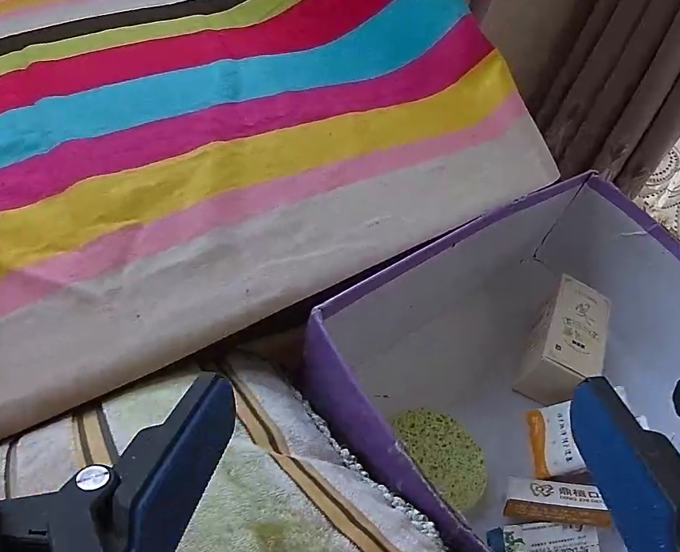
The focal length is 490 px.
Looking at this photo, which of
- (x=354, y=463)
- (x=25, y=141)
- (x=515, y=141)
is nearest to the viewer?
(x=354, y=463)

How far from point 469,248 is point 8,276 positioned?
280 mm

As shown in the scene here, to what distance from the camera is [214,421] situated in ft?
0.339

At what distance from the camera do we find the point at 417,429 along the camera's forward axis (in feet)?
1.007

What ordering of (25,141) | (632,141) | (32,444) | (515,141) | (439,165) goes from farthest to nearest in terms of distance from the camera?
(632,141), (515,141), (439,165), (25,141), (32,444)

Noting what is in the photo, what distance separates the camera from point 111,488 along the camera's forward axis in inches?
2.90

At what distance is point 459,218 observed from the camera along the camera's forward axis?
0.304m

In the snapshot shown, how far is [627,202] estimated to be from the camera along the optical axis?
36.1cm

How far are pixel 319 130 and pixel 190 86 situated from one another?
0.354ft

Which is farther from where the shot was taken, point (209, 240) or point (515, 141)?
point (515, 141)

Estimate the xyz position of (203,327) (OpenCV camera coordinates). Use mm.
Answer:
(-63, 24, 218)

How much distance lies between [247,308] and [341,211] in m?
0.089

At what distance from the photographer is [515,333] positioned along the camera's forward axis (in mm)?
392

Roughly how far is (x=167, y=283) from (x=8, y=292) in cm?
8.5

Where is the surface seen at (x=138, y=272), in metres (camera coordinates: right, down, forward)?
(-0.100, -0.001, 0.227)

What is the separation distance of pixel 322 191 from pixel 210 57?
0.184 m

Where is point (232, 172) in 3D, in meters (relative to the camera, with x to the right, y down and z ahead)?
(-0.066, -0.061, 0.286)

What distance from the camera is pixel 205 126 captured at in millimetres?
309

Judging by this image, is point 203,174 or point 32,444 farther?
point 203,174

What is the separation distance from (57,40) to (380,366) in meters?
0.398

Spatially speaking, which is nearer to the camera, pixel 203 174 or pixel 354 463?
pixel 354 463

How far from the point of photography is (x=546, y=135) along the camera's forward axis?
3.229 ft

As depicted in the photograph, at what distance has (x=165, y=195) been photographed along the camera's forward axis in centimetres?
26.3
